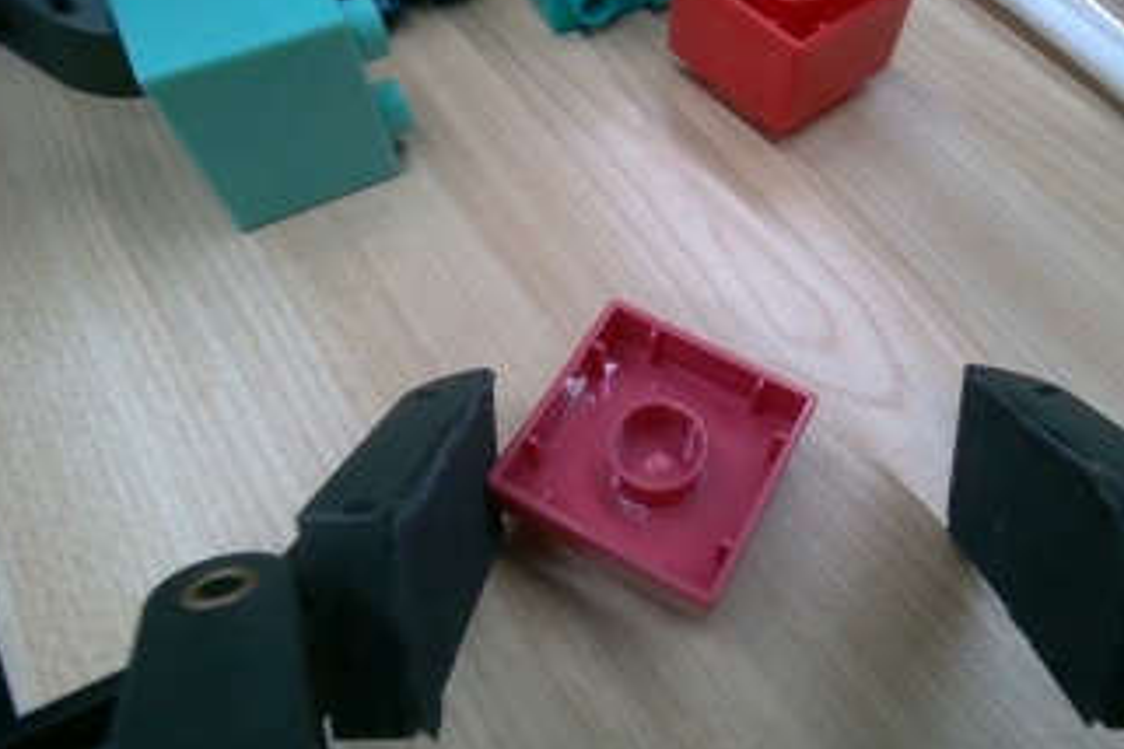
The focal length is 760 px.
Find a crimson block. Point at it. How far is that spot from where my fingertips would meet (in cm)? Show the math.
Where the fingertips would meet: at (724, 408), depth ≈ 11.2 cm
Crimson block: at (786, 8), depth ≈ 13.2 cm
Forward = object depth - fingertip depth = 13.2 - 11.2 = 2.0 cm
Right of the fingertips ≈ 1.2 cm
Down from the fingertips ≈ -6.8 cm
Distance = sqrt(forward^2 + right^2 + down^2) = sqrt(2.0^2 + 1.2^2 + (-6.8)^2) = 7.2 cm
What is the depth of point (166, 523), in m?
0.10
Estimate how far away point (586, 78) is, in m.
0.15
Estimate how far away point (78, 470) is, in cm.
10.6
